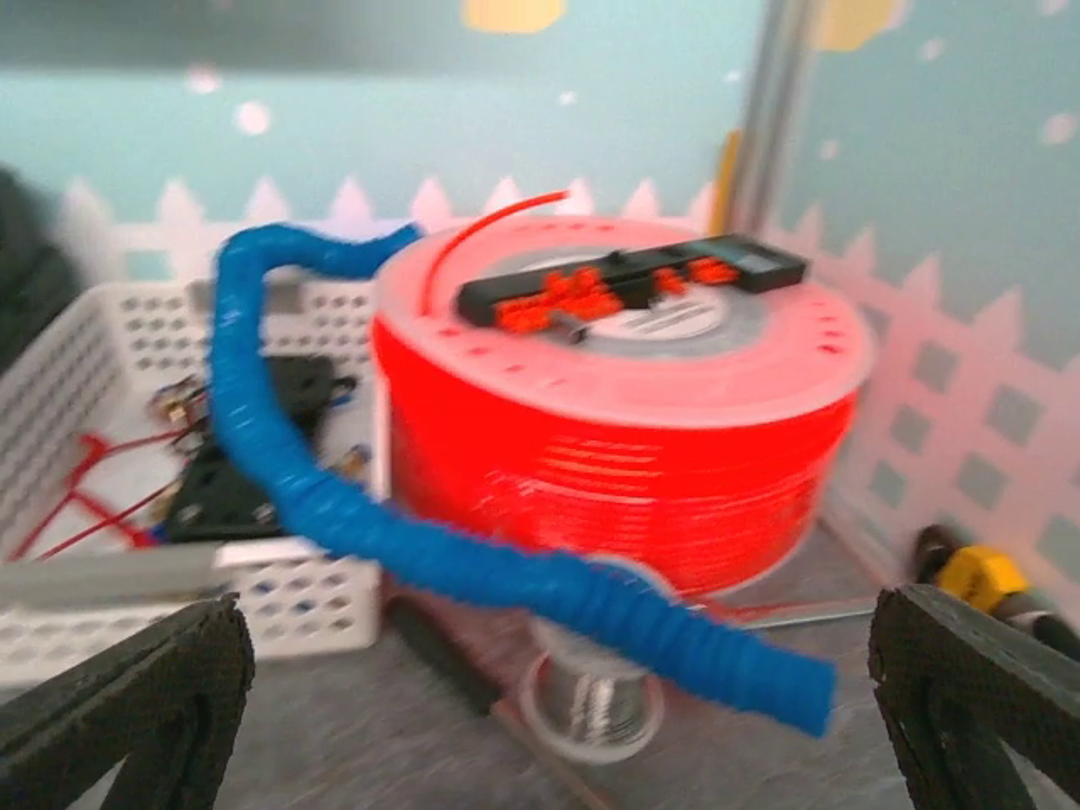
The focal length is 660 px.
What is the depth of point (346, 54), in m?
0.44
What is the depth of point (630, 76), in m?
0.50
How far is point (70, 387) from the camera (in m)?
0.40
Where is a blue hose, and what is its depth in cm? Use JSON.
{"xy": [726, 665], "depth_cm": 21.9}
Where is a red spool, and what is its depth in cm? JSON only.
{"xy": [699, 490], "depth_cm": 31.4}
